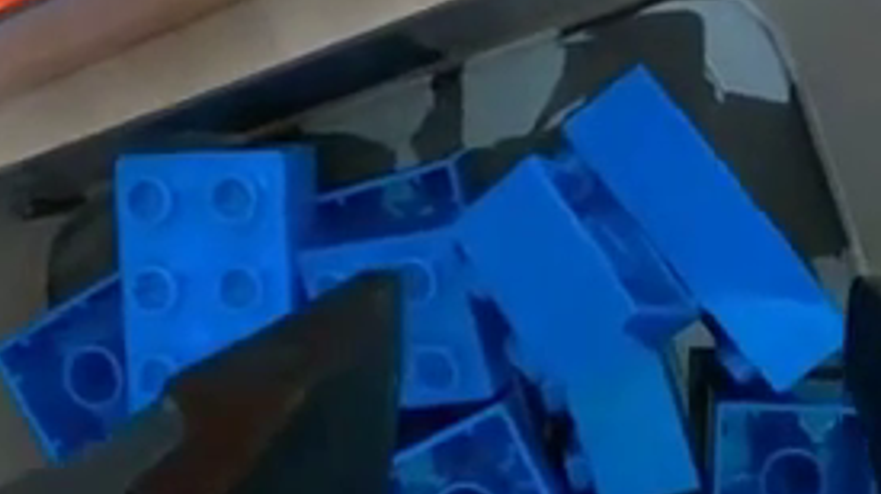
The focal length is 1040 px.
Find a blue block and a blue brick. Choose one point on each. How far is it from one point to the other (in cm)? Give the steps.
Blue block: pixel (632, 133), depth ~ 19.5 cm
Blue brick: pixel (209, 206), depth ~ 18.9 cm
Difference in the image plane ~ 7.9 cm
Depth difference = 19.5 - 18.9 = 0.6 cm
Distance = sqrt(difference in the image plane**2 + depth difference**2) = sqrt(7.9**2 + 0.6**2) = 7.9 cm
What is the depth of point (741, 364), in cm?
19.6
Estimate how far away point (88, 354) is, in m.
0.217
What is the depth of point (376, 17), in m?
0.235
